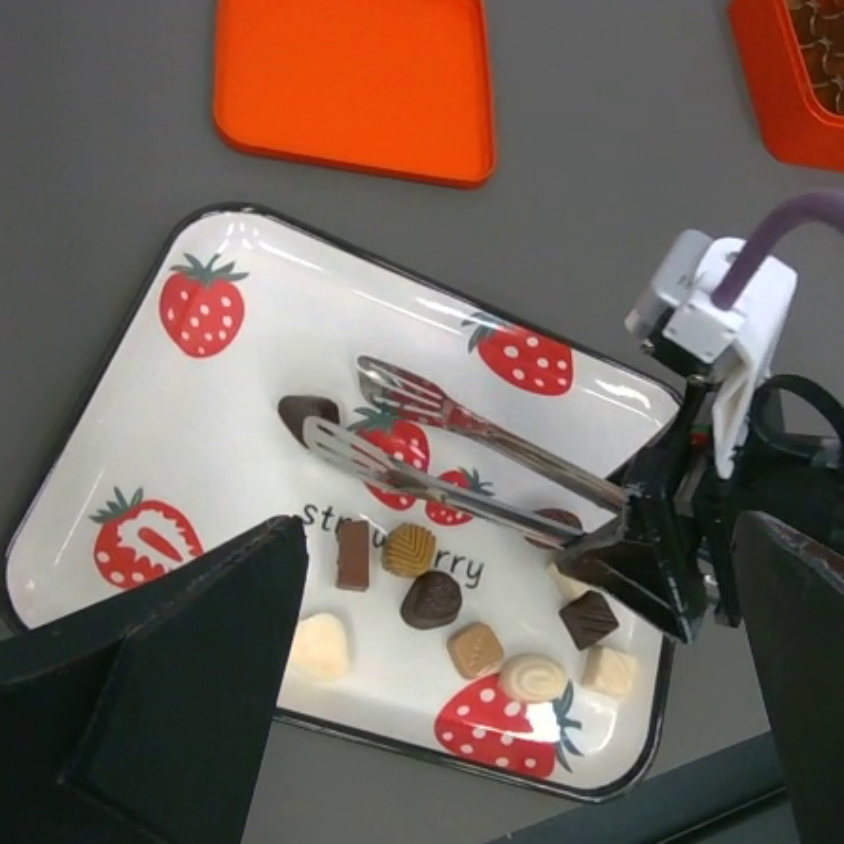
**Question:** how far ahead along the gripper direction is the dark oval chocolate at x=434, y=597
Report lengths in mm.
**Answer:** roughly 110mm

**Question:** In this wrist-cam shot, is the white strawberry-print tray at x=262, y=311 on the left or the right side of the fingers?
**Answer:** left

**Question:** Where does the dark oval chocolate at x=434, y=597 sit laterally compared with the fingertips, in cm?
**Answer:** left: 4.5cm

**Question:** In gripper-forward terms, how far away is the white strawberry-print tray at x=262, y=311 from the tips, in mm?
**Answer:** roughly 248mm

